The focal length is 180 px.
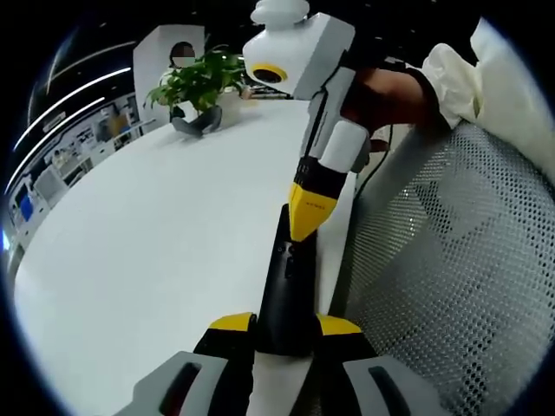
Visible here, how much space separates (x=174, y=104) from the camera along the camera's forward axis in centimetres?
48.3

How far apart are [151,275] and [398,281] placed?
227 mm

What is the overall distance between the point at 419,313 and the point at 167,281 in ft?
0.686

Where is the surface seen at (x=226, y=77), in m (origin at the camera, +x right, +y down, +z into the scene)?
(-0.199, -0.483, 0.446)

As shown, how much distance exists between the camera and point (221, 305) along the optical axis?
133 millimetres

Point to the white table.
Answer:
(156, 234)

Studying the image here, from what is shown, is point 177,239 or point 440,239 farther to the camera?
point 177,239

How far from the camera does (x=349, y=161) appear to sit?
0.317ft

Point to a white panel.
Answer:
(165,52)

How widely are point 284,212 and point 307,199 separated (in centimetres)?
6.9

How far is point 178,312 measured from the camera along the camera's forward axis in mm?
124

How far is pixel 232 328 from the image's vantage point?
3.20 inches

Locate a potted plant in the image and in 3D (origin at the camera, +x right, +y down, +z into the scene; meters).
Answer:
(198,80), at (-0.284, -0.458, 0.406)

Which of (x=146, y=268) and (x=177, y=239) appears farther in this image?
(x=177, y=239)

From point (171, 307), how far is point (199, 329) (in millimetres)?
36

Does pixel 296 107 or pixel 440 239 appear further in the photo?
pixel 296 107

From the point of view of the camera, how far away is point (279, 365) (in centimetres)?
9.9

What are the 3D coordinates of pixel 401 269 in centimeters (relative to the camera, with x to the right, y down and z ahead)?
(8.7, 3.6, 11.6)

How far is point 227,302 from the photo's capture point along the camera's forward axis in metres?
0.135

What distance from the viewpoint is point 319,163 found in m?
0.104
